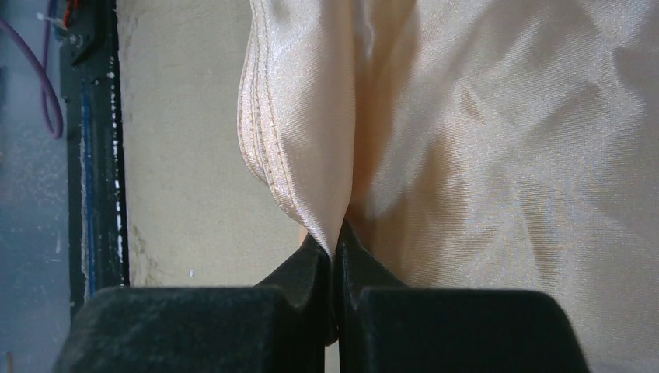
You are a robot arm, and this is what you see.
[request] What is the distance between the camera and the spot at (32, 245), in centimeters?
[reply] 43.0
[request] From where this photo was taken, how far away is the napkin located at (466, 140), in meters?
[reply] 0.131
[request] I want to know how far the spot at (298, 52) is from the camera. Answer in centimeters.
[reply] 11.1
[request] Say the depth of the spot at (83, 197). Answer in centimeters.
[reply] 34.0
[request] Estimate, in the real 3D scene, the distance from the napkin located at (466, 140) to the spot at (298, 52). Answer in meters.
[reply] 0.071
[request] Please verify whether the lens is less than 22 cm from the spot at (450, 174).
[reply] yes
